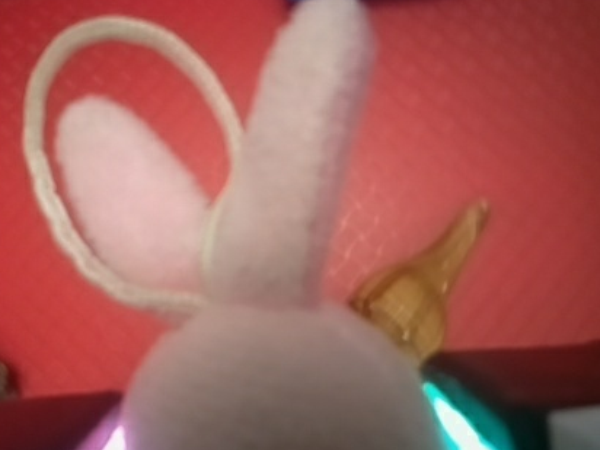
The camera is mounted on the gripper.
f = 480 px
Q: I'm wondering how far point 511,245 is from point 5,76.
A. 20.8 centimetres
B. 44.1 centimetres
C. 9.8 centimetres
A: A. 20.8 centimetres
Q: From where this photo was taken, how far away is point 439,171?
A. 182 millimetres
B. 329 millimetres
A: A. 182 millimetres
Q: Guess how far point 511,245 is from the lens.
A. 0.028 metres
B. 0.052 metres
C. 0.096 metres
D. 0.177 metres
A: D. 0.177 metres
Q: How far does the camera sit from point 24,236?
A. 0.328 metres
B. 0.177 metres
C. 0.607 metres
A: B. 0.177 metres
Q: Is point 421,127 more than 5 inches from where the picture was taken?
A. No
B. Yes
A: B. Yes
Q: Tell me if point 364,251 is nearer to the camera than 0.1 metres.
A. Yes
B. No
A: B. No
